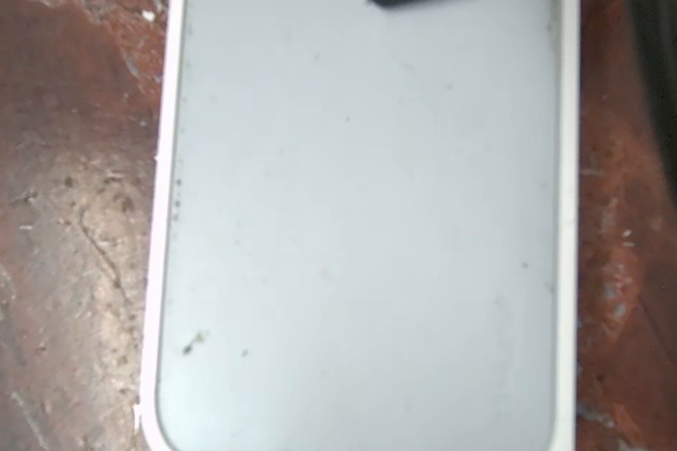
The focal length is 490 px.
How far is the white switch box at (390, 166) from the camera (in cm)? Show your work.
Actual size ≈ 7.2 cm
Opposite edges: (156, 164), (577, 169)
Size in the image = √((577 - 156)² + (169 - 164)²) = 421 px
Depth = focal length · actual size / size in the image = 490 · 7.2 / 421 = 8.4 cm
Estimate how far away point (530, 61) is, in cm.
8.3
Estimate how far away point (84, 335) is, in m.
0.104
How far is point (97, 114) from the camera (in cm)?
10.8
